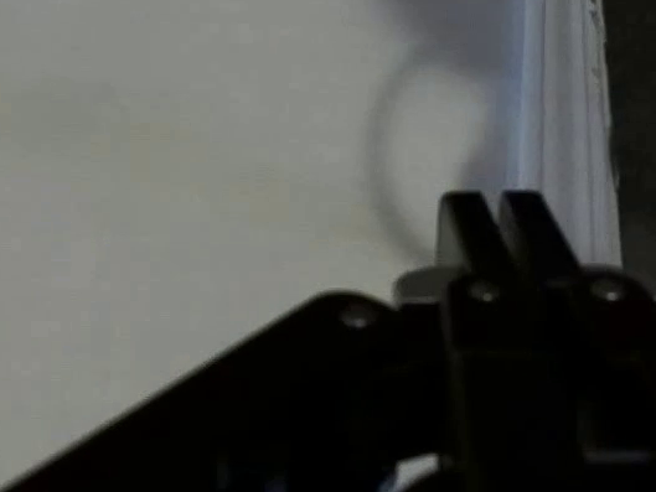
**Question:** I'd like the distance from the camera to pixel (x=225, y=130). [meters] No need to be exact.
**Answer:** 0.44m.

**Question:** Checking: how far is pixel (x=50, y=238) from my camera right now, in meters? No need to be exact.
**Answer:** 0.39m.

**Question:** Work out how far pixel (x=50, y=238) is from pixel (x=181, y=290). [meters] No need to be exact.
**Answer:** 0.06m.

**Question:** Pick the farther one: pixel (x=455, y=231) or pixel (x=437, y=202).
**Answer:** Pixel (x=437, y=202).

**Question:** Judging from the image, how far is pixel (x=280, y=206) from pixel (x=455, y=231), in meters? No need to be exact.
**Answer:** 0.28m.

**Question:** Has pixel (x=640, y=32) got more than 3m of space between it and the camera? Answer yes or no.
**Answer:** No.

